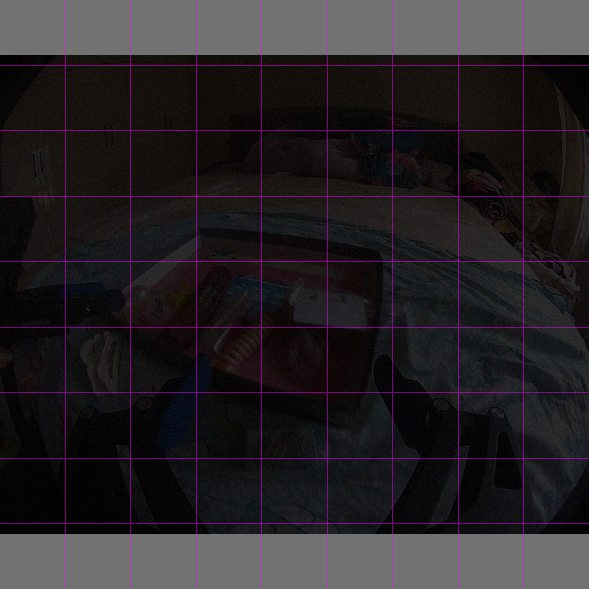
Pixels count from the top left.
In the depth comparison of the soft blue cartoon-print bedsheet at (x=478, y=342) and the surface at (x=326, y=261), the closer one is the soft blue cartoon-print bedsheet at (x=478, y=342).
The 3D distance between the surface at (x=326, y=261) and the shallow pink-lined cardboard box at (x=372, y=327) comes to 15.4 centimetres.
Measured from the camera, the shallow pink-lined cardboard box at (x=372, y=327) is 18.2 centimetres away.
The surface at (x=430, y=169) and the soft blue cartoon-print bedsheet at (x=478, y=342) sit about 152.7 centimetres from each other.
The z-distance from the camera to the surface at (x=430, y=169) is 115.2 centimetres.
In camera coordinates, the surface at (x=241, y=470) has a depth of 11.6 centimetres.
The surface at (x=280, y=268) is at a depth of 31.1 centimetres.
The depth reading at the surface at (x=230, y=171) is 153.1 centimetres.
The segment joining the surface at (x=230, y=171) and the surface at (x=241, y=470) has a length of 184.8 centimetres.
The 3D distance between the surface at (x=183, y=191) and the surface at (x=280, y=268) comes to 104.9 centimetres.
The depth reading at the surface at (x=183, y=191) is 101.6 centimetres.
